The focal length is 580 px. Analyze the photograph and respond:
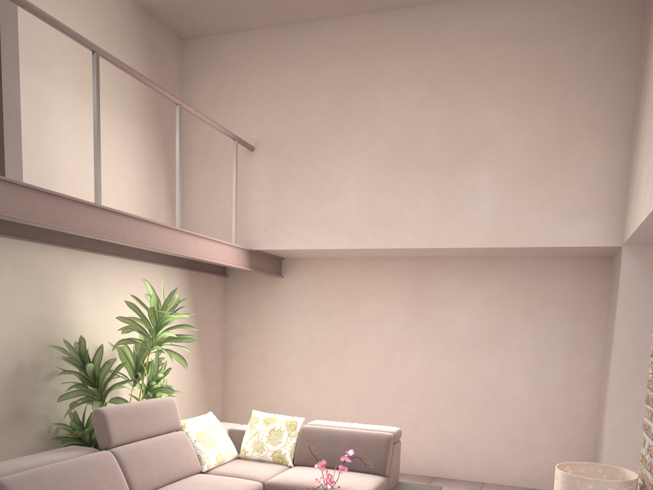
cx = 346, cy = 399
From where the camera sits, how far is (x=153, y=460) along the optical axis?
3890 mm

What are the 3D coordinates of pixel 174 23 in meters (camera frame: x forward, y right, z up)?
(5.39, -1.60, 3.50)

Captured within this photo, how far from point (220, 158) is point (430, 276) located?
2379 mm

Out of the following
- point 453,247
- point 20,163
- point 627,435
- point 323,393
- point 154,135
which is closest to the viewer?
point 20,163

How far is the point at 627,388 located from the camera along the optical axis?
4.66 metres

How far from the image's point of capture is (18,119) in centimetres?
407

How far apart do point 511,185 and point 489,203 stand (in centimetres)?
22

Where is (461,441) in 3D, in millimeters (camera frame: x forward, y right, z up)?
(5900, 1177, -425)

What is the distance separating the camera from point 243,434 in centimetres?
503

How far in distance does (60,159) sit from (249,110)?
193cm

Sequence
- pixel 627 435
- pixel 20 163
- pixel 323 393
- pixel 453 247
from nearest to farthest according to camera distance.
1. pixel 20 163
2. pixel 627 435
3. pixel 453 247
4. pixel 323 393

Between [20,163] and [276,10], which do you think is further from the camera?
[276,10]

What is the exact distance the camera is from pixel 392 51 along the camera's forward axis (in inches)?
199

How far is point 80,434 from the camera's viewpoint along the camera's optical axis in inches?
172

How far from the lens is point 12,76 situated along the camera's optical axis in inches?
159

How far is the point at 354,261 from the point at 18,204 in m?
3.47

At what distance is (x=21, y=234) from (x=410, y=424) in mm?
3837

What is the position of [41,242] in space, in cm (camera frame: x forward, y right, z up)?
(413, -218, 112)

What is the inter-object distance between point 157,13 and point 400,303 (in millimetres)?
3450

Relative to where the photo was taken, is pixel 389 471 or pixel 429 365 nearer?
pixel 389 471

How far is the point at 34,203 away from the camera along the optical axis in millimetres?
3272

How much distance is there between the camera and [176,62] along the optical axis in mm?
5640
